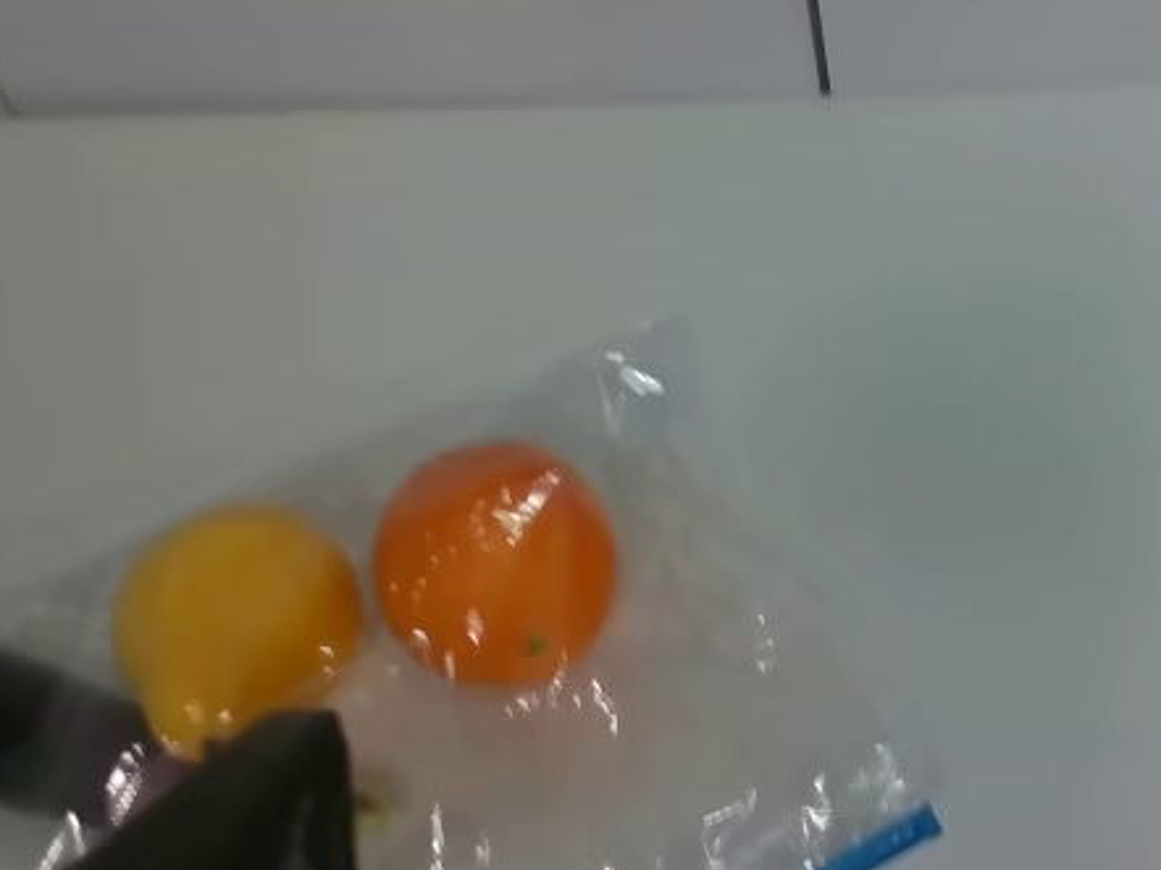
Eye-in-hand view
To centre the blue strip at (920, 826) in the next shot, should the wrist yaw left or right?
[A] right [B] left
A
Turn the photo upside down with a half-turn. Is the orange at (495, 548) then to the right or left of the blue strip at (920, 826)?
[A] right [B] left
A
